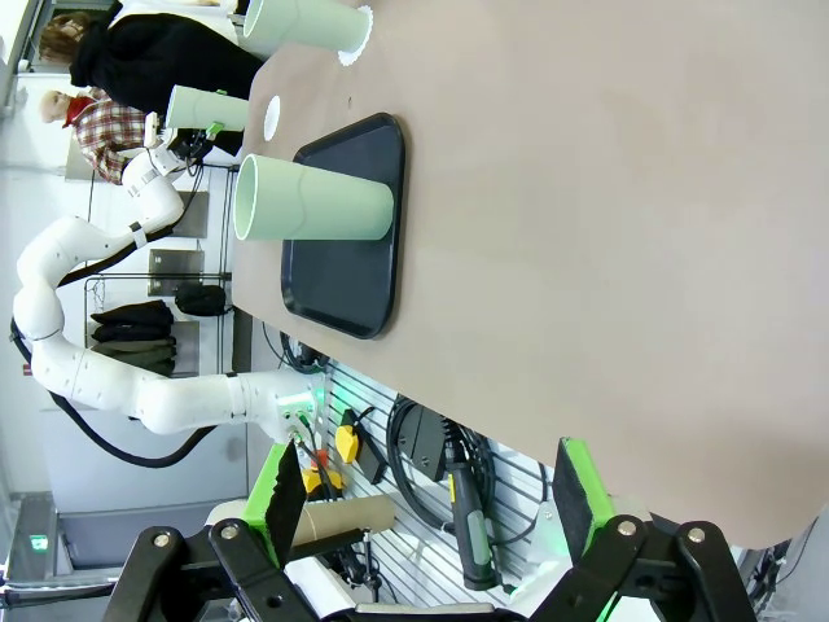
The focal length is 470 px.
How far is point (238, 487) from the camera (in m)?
4.471
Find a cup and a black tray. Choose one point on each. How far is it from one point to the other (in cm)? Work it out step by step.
Cup: at (286, 200), depth ≈ 42.1 cm
Black tray: at (338, 284), depth ≈ 61.4 cm
Gap across the image ≈ 6.7 cm
Depth gap = 61.4 - 42.1 = 19.3 cm
Distance = sqrt(gap across the image^2 + depth gap^2) = sqrt(6.7^2 + 19.3^2) = 20.4 cm
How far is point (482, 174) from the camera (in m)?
0.393
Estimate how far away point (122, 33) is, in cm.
135.5
